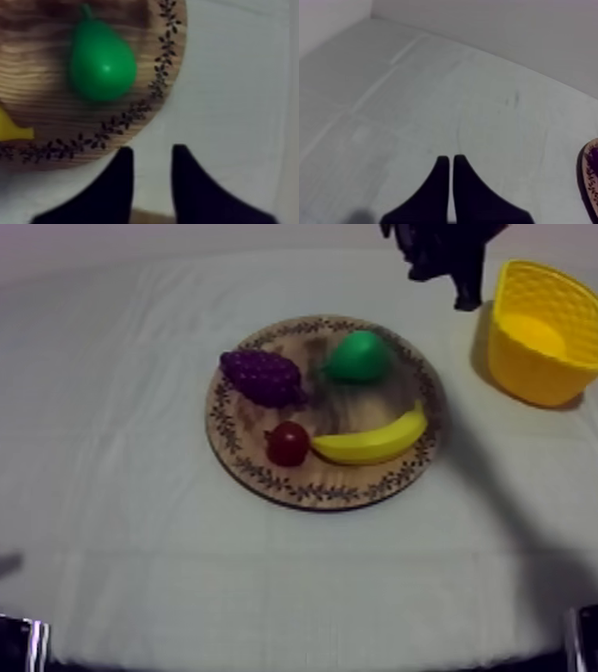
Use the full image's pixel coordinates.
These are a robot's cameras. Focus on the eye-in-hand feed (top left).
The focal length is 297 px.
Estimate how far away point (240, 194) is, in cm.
39.8
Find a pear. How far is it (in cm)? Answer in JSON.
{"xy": [100, 68], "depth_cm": 24.4}
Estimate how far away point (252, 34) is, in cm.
37.9
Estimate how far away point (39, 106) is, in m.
0.272
